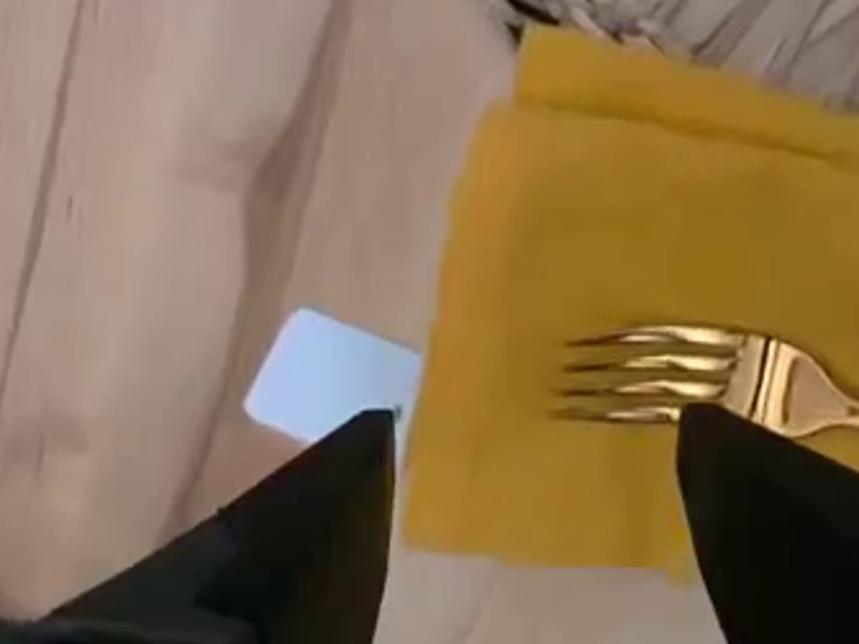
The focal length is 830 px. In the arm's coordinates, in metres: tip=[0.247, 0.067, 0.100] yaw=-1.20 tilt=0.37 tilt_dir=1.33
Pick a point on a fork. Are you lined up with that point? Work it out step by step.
Fork: at (652, 368)
Going straight down, the gripper lands at: (631, 325)
Error right in the picture ≈ 0.005 m
Error up in the picture ≈ -0.010 m
Picture right, in the arm's axes = (cos(yaw), sin(yaw)) = (cos(-1.20), sin(-1.20)) = (0.362, -0.932)
Picture up, in the arm's axes = (-sin(yaw), cos(yaw)) = (0.932, 0.362)
Move = error right × picture right + error up × picture up = 0.005 × (0.362, -0.932) + (-0.010) × (0.932, 0.362) = (-0.008, -0.008) m
New position = tip + move = (0.247, 0.067) + (-0.008, -0.008) = (0.239, 0.059) m
Length of the move = √((-0.008)² + (-0.008)²) = 0.011 m
Lined up (within 0.02 m)? 0.011 < 0.02, so yes
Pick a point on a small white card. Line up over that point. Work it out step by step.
Small white card: at (339, 370)
Going straight down, the gripper lands at: (631, 325)
Error right in the picture ≈ -0.088 m
Error up in the picture ≈ -0.022 m
Picture right, in the arm's axes = (cos(yaw), sin(yaw)) = (cos(-1.20), sin(-1.20)) = (0.362, -0.932)
Picture up, in the arm's axes = (-sin(yaw), cos(yaw)) = (0.932, 0.362)
Move = error right × picture right + error up × picture up = -0.088 × (0.362, -0.932) + (-0.022) × (0.932, 0.362) = (-0.052, 0.074) m
New position = tip + move = (0.247, 0.067) + (-0.052, 0.074) = (0.195, 0.141) m
Length of the move = √((-0.052)² + 0.074²) = 0.090 m
Lined up already (within 0.02 m)? 0.090 ≥ 0.02, so no
